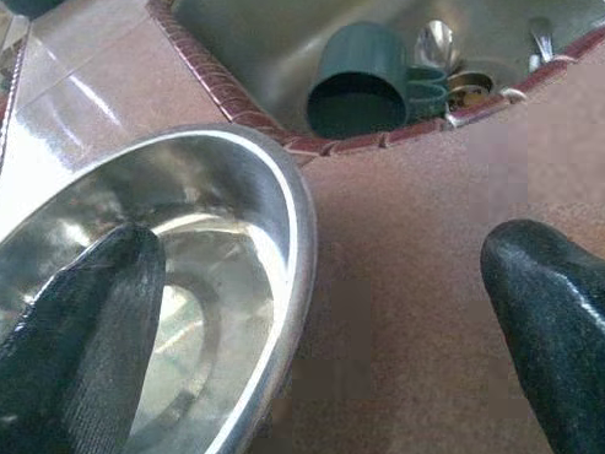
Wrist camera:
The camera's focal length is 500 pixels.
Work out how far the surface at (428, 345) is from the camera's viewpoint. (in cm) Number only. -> 11.0
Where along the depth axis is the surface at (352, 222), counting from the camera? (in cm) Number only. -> 14.3
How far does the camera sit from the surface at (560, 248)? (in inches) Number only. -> 3.4
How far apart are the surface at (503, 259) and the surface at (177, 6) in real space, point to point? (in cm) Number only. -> 40.6
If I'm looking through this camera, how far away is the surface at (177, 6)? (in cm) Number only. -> 41.7
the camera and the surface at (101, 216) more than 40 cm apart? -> No
